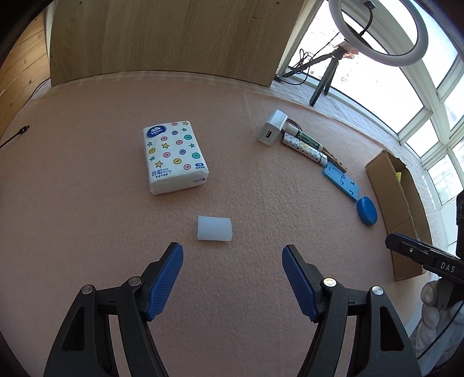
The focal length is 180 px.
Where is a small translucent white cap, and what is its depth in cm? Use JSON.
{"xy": [215, 228], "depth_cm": 15.3}
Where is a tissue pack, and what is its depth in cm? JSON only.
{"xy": [174, 157], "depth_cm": 15.5}
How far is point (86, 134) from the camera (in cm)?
16.9
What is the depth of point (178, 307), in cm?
12.3
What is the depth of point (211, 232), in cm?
15.2
